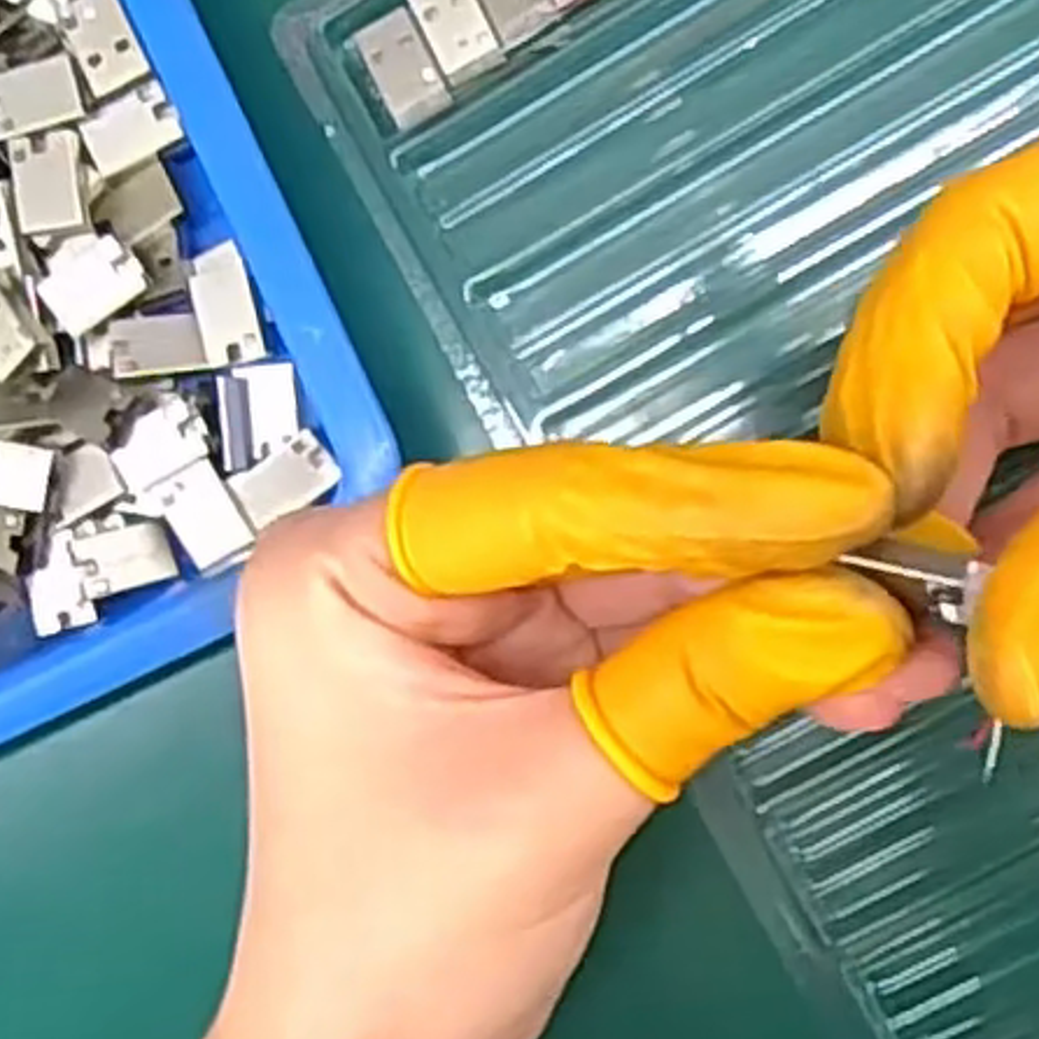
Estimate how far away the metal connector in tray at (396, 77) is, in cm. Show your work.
Endpoints: (375, 20), (427, 121)
True size ≈ 2.1 cm
Size in the image = sqrt((427 - 375)^2 + (121 - 20)^2) = 114 px
Focal length ≈ 1400 px
Depth = focal length * true size / size in the image = 1400 * 2.1 / 114 = 25.8 cm
